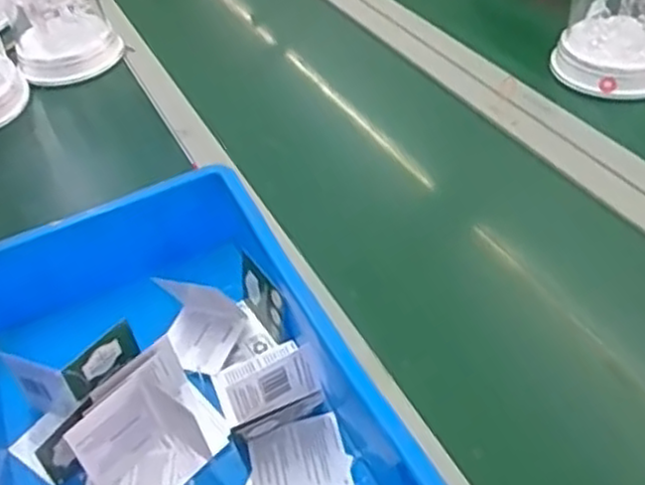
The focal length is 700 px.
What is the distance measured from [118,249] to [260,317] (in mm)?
149

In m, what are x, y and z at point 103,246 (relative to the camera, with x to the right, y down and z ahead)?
(-0.203, 0.003, 0.651)

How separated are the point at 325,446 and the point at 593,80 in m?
0.58

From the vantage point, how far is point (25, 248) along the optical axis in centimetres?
62.4

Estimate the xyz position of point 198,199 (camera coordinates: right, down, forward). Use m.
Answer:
(-0.117, -0.042, 0.663)

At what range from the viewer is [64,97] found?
972 millimetres

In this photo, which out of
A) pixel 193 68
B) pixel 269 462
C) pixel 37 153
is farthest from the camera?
pixel 193 68

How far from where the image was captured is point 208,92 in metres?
2.33

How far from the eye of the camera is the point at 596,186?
2.488 feet

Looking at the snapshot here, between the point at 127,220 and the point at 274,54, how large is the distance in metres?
1.67

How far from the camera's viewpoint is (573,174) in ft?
2.54

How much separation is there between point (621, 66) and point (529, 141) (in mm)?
164

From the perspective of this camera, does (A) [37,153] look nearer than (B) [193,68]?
Yes

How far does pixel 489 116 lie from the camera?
0.84m

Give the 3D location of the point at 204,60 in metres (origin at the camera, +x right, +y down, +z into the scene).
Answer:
(-0.392, -0.608, 2.290)

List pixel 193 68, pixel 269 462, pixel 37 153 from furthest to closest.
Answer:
1. pixel 193 68
2. pixel 37 153
3. pixel 269 462

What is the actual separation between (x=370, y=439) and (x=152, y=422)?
0.546 feet

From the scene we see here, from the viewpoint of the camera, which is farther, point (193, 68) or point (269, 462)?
point (193, 68)

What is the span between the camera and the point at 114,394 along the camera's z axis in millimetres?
514

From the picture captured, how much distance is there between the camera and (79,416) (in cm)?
50.1

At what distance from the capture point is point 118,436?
527 millimetres

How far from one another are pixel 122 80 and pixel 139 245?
1.449 feet
